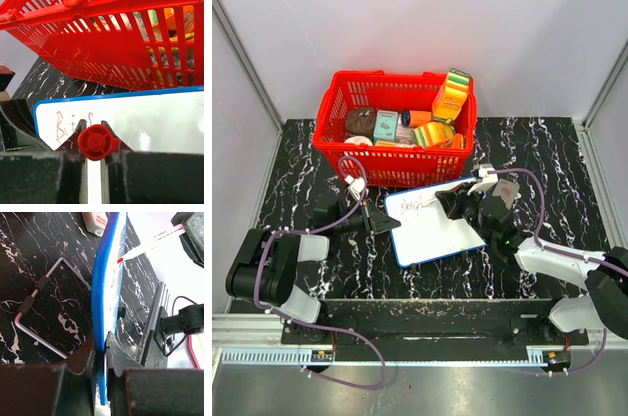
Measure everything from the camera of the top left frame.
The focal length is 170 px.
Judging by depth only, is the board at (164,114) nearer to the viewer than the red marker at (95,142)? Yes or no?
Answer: no
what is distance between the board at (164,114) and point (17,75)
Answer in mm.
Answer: around 663 mm
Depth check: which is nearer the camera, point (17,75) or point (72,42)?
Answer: point (72,42)
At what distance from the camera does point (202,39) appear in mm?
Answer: around 153 mm
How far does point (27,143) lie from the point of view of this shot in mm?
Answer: around 262 mm
